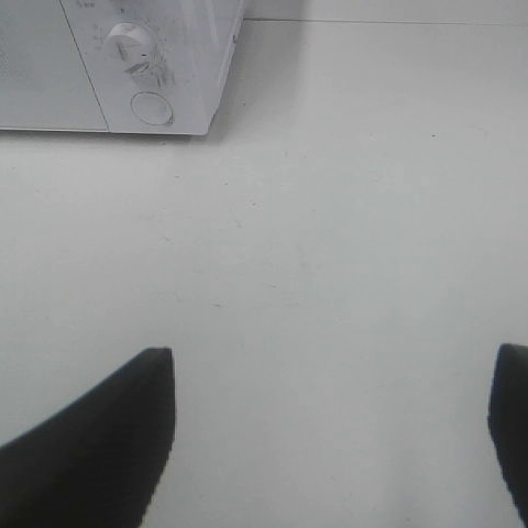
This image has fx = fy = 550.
60 cm forward along the gripper axis — would that still leave it short of the microwave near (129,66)?
Answer: No.
Estimate the sideways and vertical offset of the round button near (151,107) from the gripper's line of sight. No need to be exact.
Answer: Left 16 cm, up 1 cm.
Does the microwave lie on the left-hand or right-hand side of the gripper?
Answer: Left.
How far ahead of the fingertips, in the direction they point, is the round button near (151,107)? No need to be exact.
Answer: About 41 cm.
To line the tool tip up with the microwave, do you move up or down in the image?
Answer: Up.
